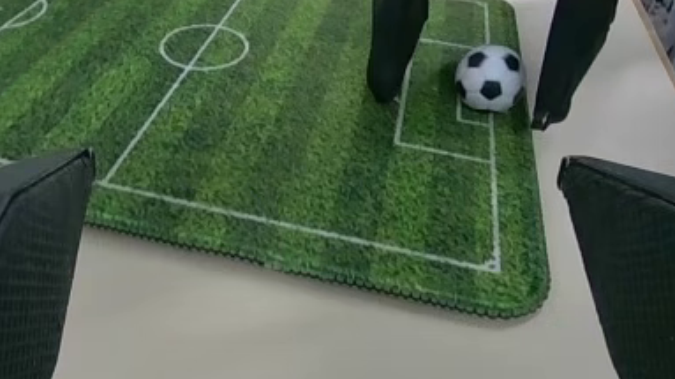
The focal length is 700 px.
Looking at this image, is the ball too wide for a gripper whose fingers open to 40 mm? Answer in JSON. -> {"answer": false}
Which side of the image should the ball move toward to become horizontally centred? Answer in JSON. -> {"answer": "left"}
